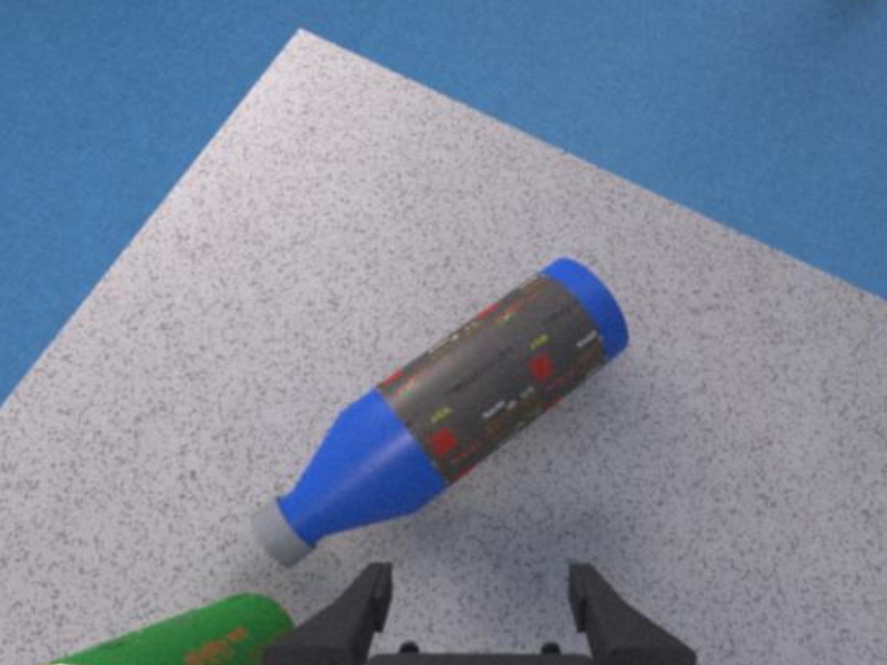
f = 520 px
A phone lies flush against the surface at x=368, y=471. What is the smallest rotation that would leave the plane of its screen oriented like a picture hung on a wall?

64°

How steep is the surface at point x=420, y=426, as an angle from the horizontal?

6°

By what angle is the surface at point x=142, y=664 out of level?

90°

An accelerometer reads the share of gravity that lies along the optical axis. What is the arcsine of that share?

70°

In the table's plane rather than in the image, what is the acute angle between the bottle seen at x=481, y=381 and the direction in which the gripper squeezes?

38°

